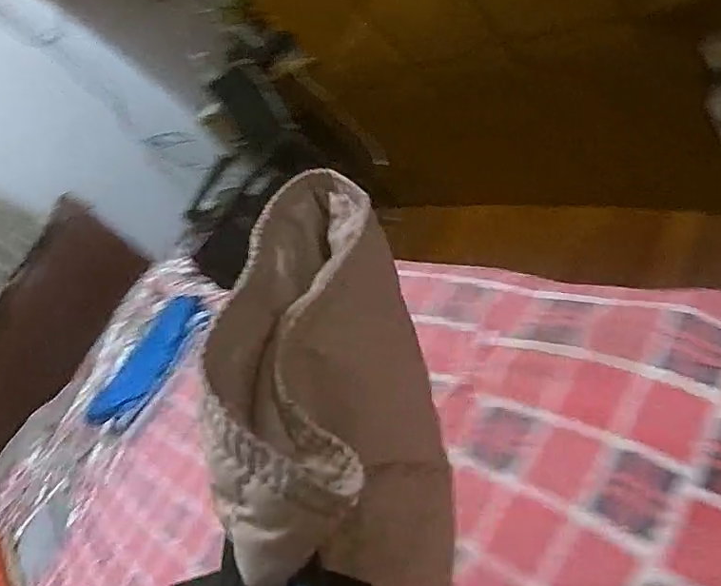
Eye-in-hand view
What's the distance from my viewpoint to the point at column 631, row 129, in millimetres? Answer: about 1361 millimetres
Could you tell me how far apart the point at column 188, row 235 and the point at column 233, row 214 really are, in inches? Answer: about 13.7 inches
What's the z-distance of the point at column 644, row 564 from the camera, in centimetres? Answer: about 31.2 centimetres
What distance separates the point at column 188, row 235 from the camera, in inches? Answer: about 106.5 inches
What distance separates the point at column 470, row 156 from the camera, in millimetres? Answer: about 1900 millimetres
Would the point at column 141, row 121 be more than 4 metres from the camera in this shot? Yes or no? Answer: no
